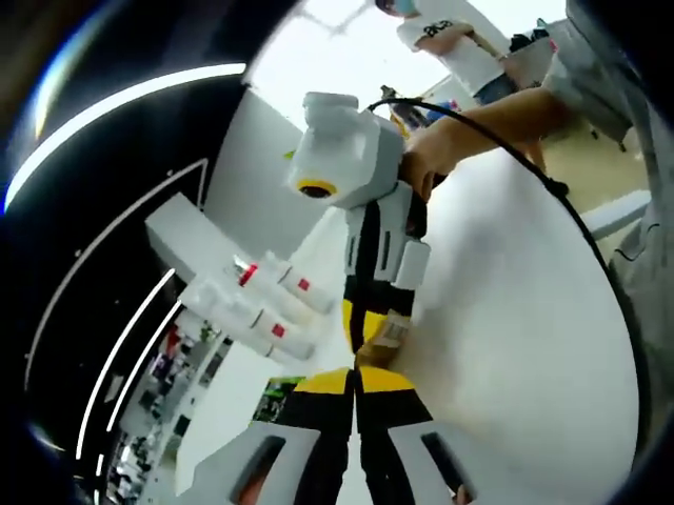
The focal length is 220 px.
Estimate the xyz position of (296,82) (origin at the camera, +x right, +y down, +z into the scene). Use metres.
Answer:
(-0.557, -2.002, 1.775)

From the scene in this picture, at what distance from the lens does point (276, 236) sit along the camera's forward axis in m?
3.434

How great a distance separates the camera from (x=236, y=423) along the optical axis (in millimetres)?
283

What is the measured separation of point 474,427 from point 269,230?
3632 mm

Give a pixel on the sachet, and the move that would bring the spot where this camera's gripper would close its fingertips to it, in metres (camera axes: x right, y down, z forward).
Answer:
(384, 335), offset (0.029, -0.002, 0.027)

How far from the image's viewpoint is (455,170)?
307mm

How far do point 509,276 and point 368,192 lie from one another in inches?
4.45

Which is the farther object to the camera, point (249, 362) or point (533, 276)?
point (249, 362)

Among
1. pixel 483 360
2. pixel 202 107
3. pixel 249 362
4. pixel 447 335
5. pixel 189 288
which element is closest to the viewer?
pixel 483 360

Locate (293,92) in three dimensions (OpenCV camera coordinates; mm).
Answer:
(-600, -1924, 1860)

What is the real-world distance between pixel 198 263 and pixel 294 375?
2.777m

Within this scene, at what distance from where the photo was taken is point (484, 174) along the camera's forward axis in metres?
0.228

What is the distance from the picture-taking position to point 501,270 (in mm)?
131

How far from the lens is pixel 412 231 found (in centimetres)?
14.8

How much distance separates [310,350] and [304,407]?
0.718 ft

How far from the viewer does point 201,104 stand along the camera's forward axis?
1699 millimetres

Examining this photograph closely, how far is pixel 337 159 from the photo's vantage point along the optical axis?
123mm

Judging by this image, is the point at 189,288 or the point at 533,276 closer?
the point at 533,276
